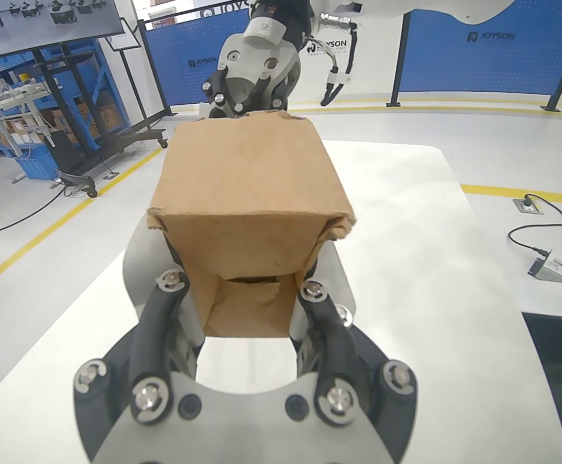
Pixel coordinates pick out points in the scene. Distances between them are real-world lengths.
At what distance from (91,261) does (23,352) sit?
52.0 centimetres

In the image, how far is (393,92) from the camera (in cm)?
274.9

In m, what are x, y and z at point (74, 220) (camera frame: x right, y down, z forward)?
(-1.454, -0.078, 1.566)

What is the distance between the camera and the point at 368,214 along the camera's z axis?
487 mm

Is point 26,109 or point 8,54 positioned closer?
point 8,54

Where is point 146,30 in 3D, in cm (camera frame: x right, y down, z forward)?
(-164.3, -251.7, 278.7)

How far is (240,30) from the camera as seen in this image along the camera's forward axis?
8.617ft

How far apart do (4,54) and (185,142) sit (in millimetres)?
2291

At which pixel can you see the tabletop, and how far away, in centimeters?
[423,274], 38.0 centimeters

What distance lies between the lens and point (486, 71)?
2464mm

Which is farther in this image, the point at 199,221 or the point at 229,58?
the point at 229,58

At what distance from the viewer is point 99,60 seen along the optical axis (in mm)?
2266

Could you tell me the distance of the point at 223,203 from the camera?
3.00 inches

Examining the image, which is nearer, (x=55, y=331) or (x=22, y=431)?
(x=22, y=431)

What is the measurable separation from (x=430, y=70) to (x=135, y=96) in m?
3.203

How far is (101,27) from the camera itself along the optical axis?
181.6 centimetres

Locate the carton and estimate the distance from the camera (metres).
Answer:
(246, 180), 0.084 metres

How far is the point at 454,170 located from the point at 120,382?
83.05 inches

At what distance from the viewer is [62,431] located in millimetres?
215
